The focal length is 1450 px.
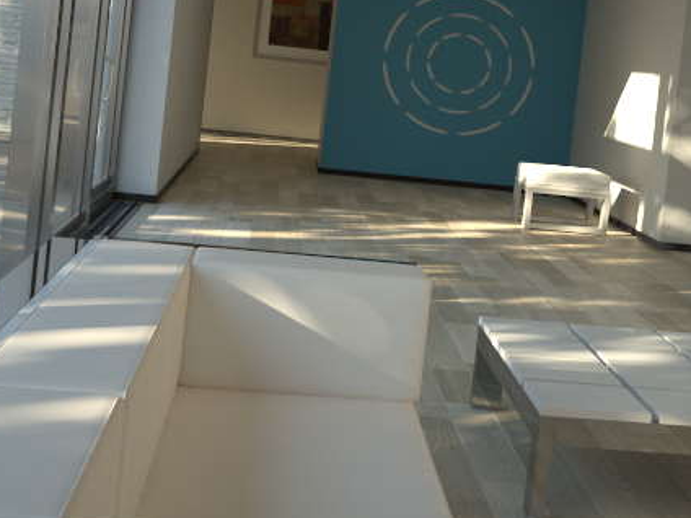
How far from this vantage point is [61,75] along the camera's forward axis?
18.8 feet

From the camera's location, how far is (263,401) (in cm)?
322

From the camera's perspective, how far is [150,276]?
300 cm

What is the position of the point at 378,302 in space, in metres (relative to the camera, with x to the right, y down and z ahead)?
(0.08, 0.10, 3.28)

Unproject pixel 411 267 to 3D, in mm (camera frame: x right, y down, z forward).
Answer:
(156, 21, 3441)

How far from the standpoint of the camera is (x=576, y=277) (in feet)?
26.8

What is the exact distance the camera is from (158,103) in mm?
9628

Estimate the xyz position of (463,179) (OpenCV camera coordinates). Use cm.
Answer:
(108, -72, 1325)

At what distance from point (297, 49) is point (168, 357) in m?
14.3

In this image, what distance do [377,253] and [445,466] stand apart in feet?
14.0

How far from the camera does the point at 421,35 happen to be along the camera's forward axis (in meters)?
13.0

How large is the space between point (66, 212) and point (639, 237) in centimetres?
473

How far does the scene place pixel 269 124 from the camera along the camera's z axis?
16.9 m

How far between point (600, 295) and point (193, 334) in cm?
463

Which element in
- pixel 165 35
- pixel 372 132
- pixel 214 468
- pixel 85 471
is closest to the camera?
pixel 85 471

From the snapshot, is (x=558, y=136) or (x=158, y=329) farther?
(x=558, y=136)

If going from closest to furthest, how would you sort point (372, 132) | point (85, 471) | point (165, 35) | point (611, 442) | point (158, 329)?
1. point (85, 471)
2. point (158, 329)
3. point (611, 442)
4. point (165, 35)
5. point (372, 132)

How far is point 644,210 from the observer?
10372mm

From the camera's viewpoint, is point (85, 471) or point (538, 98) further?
point (538, 98)

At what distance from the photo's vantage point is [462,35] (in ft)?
42.8

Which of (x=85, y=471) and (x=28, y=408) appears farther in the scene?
(x=28, y=408)

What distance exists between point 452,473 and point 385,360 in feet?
3.04

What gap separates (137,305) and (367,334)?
0.75 metres
